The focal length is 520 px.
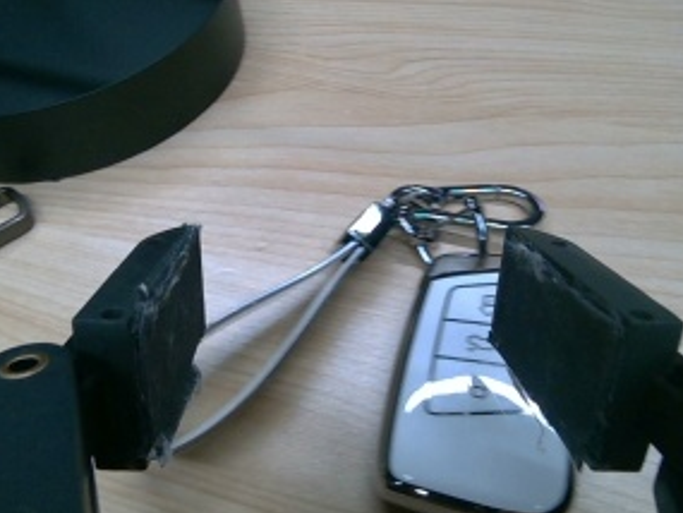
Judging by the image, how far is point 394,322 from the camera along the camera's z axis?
0.145m

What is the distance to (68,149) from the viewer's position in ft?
0.562

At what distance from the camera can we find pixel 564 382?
8.3cm

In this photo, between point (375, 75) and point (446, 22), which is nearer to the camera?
point (375, 75)

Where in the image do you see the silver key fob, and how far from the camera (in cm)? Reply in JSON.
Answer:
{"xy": [473, 399], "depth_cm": 11.5}

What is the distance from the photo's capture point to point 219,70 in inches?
7.76

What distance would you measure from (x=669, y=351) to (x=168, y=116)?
0.167 meters

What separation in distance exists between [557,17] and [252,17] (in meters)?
0.135

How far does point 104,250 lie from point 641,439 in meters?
0.149

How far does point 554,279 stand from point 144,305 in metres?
0.063

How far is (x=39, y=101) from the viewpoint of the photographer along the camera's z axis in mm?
203

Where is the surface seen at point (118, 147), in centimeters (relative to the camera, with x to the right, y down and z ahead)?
(-7.9, -3.9, 17.9)

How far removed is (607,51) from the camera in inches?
8.44

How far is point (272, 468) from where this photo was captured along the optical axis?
4.86 inches

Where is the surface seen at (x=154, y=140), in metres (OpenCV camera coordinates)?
(-0.069, -0.043, 0.186)

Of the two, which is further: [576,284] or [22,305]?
[22,305]

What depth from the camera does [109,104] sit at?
0.165m
